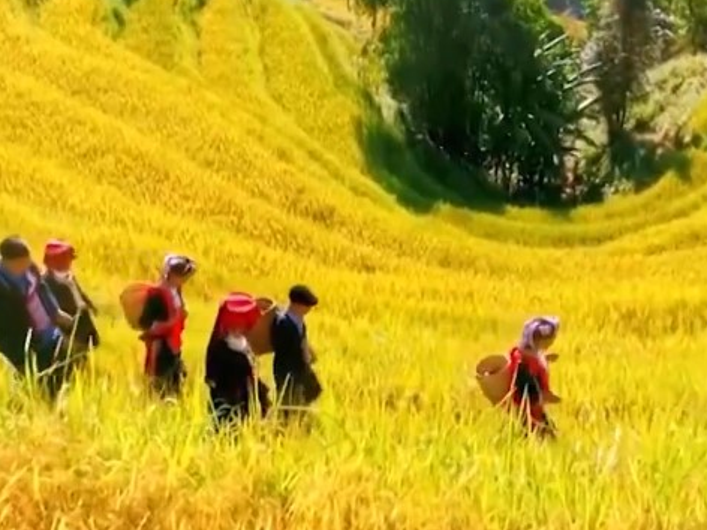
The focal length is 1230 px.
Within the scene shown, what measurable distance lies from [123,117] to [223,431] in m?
23.6

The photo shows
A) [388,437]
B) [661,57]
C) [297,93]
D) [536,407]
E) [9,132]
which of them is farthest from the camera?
[661,57]

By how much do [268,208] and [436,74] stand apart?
1315cm

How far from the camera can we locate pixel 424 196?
3111 centimetres

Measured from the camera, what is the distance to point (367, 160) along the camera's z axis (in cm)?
3265

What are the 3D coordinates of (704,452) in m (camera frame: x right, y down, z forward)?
(1.23, 0.66, 4.24)

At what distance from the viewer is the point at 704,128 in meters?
38.0

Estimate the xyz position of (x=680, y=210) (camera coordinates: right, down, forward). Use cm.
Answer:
(868, -145, 3204)

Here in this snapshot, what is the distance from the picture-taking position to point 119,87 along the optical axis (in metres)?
28.7

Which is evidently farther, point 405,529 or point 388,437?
point 388,437

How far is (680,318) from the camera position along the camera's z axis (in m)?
16.7

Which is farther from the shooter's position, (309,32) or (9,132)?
(309,32)

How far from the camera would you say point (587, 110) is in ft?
134

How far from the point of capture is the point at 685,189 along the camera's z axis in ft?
114

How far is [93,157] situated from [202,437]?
20.5 meters

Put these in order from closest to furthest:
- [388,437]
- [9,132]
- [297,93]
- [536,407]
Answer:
[388,437] → [536,407] → [9,132] → [297,93]

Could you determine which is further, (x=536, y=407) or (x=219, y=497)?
(x=536, y=407)

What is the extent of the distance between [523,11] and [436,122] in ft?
13.6

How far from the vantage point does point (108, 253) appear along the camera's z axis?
17081 millimetres

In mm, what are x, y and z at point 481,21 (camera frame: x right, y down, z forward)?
(3644, -6921, 34646)

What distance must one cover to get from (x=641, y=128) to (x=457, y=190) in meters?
12.2

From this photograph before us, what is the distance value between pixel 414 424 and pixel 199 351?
644 centimetres

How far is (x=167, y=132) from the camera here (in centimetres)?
2703
